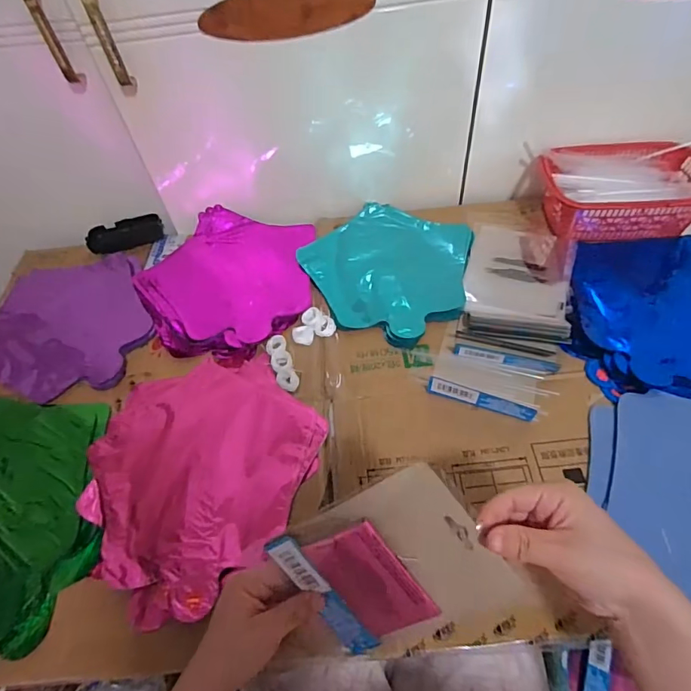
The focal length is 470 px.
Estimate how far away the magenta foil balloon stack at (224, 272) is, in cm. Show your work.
Endpoints: (133, 282), (310, 282)
Physical span: about 24.4 cm
Span in pixels = 310 - 133 = 177 px
Distance = focal length * physical span / span in pixels = 470 * 24.4 / 177 = 64.8 cm
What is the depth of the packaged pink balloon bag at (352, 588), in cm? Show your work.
Endpoints: (280, 535), (372, 649)
Physical span: about 10.6 cm
Span in pixels = sqrt((372 - 280)^2 + (649 - 535)^2) = 146 px
Distance = focal length * physical span / span in pixels = 470 * 10.6 / 146 = 34.1 cm
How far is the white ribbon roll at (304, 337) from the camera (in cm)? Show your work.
Endpoints: (291, 335), (314, 335)
Physical span: about 2.8 cm
Span in pixels = 314 - 291 = 23 px
Distance = focal length * physical span / span in pixels = 470 * 2.8 / 23 = 57.2 cm
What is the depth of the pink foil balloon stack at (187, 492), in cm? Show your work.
Endpoints: (275, 378), (92, 575)
Physical span: about 27.9 cm
Span in pixels = sqrt((275 - 92)^2 + (575 - 378)^2) = 269 px
Distance = focal length * physical span / span in pixels = 470 * 27.9 / 269 = 48.7 cm
